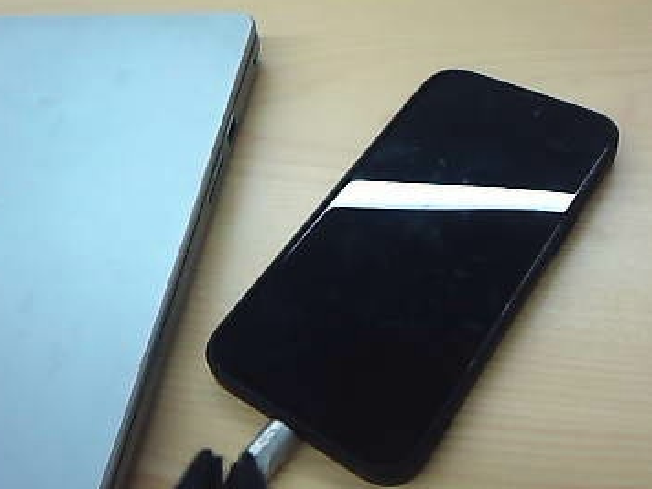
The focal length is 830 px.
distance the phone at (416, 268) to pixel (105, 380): 107 mm
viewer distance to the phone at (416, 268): 284 mm
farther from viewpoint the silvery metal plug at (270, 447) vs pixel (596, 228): pixel (596, 228)
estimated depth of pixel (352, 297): 280 mm
